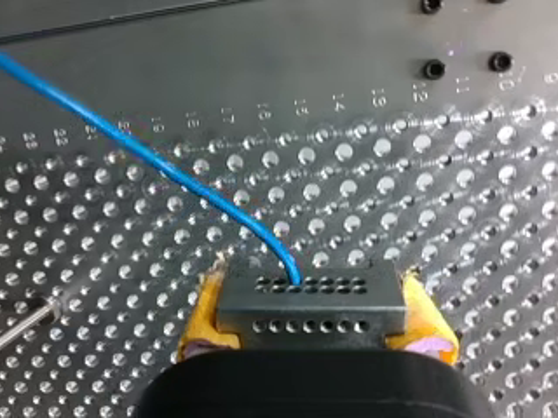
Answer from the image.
**Question:** From where this photo was taken, how far away is the spot at pixel [335, 202] in cm? Number only.
**Answer:** 28

**Question:** How far would I have to move to get from the spot at pixel [335, 202] to the grey connector near [311, 309] in a straight line in cm? Number only.
**Answer:** 18

**Question:** Roughly how far is the spot at pixel [236, 82] from the spot at pixel [515, 154] in the actual scene in cm? Number only.
**Answer:** 15

**Question:** Find the distance between the grey connector near [311, 309] and the camera. In cm, please. Number only.
**Answer:** 11

**Question:** Please compute the straight-line distance between the spot at pixel [501, 354] and the spot at pixel [211, 61]. In cm, please. Number only.
**Answer:** 22

